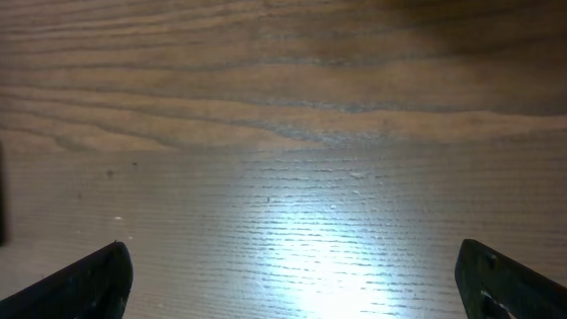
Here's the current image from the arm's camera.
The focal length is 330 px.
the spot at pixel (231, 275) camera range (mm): 235
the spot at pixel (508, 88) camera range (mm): 166
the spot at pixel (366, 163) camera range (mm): 194
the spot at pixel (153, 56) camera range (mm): 218
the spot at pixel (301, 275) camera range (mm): 220
